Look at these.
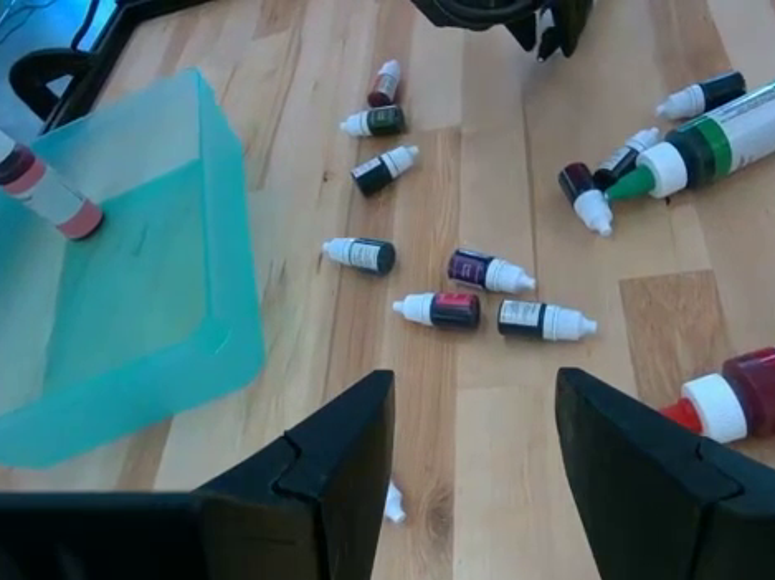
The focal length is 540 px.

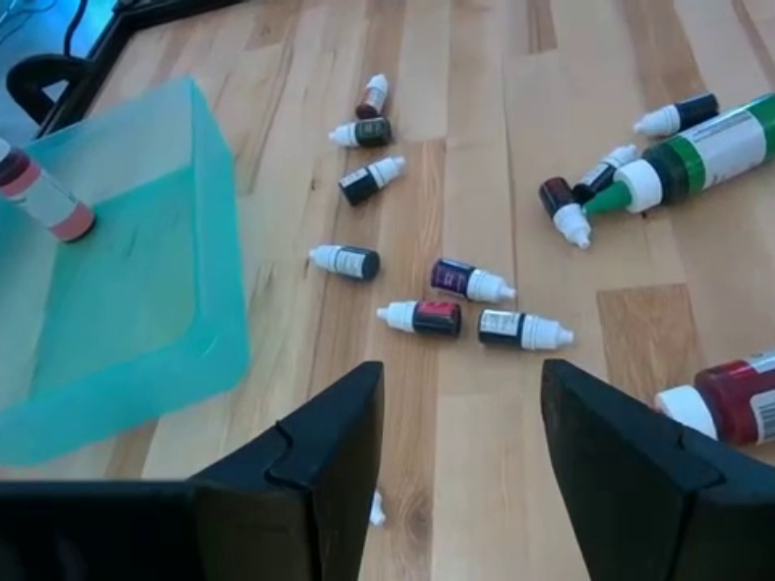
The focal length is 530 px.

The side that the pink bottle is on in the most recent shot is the left.
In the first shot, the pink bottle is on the left.
